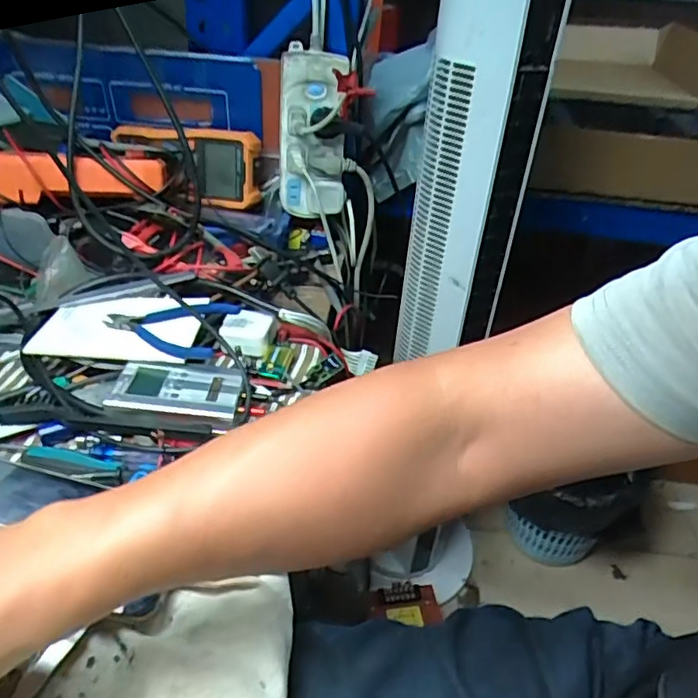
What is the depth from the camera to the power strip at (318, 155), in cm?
65.8
